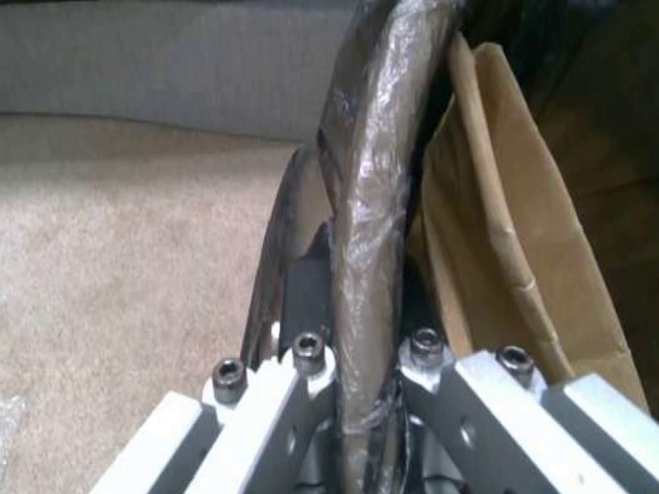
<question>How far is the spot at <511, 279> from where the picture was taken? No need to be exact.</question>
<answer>Roughly 124 mm</answer>
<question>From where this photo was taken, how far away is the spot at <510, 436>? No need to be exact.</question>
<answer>Roughly 77 mm</answer>
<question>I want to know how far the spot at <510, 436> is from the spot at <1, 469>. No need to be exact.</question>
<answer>Roughly 420 mm</answer>
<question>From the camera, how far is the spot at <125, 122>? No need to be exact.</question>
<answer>Roughly 613 mm</answer>
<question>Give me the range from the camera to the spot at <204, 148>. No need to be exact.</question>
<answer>Roughly 578 mm</answer>
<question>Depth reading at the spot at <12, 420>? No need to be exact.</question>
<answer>Roughly 354 mm</answer>
